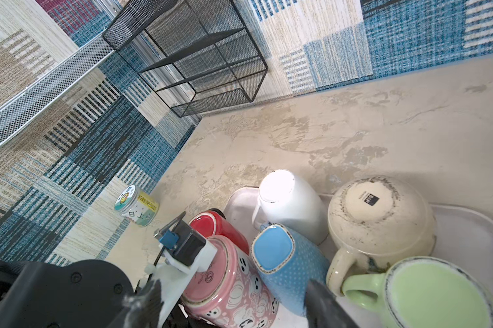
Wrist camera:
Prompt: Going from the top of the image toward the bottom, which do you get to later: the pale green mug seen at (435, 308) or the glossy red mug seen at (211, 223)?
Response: the pale green mug

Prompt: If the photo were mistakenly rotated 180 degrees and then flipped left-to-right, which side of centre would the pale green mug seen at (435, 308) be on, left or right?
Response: right

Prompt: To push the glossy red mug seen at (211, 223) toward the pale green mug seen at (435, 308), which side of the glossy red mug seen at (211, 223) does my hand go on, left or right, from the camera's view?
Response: left

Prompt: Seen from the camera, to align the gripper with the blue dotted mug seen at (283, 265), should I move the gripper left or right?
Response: right

